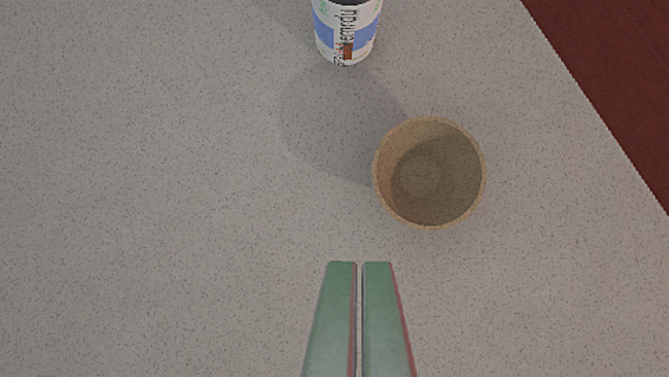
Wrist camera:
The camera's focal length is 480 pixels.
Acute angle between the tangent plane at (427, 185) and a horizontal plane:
1 deg
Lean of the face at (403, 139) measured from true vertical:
30 deg
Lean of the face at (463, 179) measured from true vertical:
32 deg
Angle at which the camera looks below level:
87 deg
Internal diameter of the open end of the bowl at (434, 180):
3 inches
